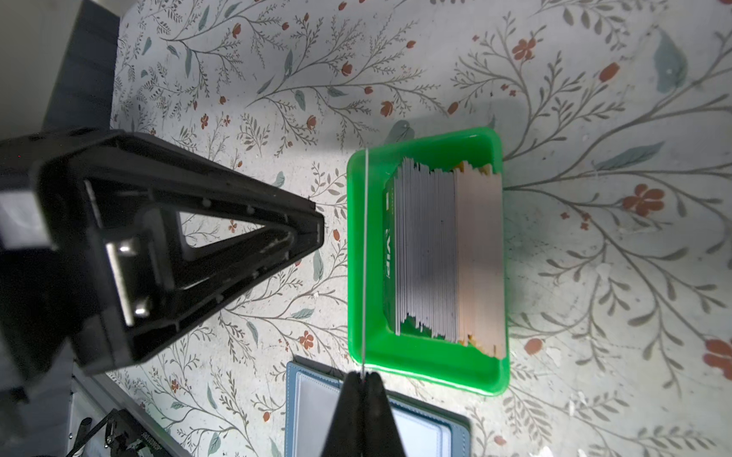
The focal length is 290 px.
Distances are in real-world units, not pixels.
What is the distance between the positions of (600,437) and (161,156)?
24.9 centimetres

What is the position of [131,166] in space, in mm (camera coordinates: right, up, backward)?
(-71, 18, -87)

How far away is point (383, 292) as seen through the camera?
192 millimetres

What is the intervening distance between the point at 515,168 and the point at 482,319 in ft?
0.306

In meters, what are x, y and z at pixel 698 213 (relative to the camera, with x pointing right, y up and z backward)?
(0.162, 0.007, -0.140)

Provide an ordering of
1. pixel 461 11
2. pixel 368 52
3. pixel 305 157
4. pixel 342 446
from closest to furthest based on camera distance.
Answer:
pixel 342 446 → pixel 461 11 → pixel 368 52 → pixel 305 157

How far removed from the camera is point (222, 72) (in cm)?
33.6

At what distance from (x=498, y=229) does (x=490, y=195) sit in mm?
17

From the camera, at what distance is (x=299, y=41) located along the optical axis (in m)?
0.275

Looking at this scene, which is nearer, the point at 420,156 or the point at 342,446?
the point at 342,446

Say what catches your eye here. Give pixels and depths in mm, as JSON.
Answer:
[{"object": "green tray", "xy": [435, 369], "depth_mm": 165}]

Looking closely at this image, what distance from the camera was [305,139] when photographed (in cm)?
26.8

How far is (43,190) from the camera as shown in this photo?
67mm

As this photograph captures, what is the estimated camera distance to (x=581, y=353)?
0.528 feet

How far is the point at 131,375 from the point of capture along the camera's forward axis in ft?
1.386

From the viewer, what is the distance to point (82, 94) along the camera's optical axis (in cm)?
50.7

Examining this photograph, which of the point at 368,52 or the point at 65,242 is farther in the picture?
the point at 368,52

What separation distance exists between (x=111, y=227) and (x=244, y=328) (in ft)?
0.809
